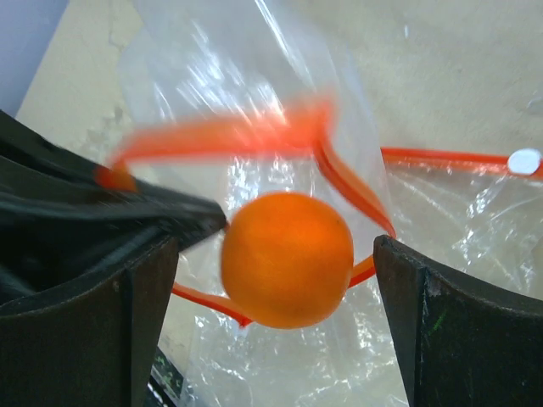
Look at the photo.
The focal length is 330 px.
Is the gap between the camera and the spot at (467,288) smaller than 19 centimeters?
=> yes
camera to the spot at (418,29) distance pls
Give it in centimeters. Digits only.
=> 26
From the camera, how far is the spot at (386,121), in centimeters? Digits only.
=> 27
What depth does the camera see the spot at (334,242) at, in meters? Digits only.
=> 0.16
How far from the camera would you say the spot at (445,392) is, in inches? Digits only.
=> 3
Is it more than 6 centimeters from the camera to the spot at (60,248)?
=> yes
